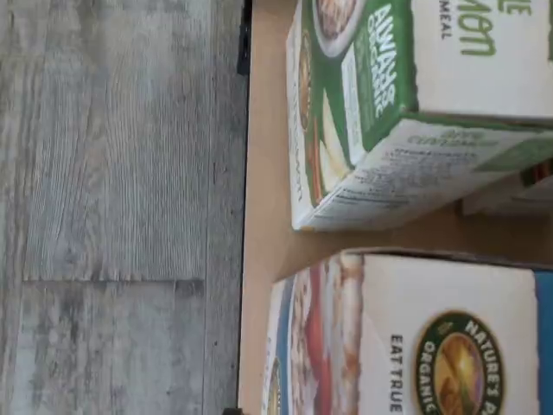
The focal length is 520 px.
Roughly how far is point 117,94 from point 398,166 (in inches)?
12.19

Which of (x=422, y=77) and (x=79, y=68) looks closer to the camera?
(x=422, y=77)

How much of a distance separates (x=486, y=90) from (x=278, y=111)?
0.717ft

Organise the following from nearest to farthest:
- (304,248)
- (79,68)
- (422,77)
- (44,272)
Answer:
1. (422,77)
2. (304,248)
3. (44,272)
4. (79,68)

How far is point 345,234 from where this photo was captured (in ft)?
1.08

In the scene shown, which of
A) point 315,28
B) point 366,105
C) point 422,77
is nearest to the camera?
point 422,77

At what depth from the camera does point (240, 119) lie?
423 mm

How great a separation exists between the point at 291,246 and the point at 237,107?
152 millimetres

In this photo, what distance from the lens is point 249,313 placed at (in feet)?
1.05

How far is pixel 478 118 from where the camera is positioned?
5.29 inches

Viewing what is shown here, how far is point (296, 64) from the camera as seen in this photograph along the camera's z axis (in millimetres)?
285

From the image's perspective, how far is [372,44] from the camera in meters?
0.15

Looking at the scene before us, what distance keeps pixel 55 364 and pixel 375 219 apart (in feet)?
0.84

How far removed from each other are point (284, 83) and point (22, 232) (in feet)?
0.73

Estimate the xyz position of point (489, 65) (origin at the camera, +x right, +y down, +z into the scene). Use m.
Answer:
(0.054, -0.039, 0.137)

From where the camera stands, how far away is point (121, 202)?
0.40 meters

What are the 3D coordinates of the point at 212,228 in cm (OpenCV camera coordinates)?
(-5.6, 0.9, 40.4)

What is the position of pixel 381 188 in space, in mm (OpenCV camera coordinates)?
(38, -11, 204)

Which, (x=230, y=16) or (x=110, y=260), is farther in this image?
(x=230, y=16)

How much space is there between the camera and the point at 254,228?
0.33m

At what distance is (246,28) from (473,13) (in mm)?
253

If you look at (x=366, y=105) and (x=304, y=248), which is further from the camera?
(x=304, y=248)

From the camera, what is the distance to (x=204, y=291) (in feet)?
1.29
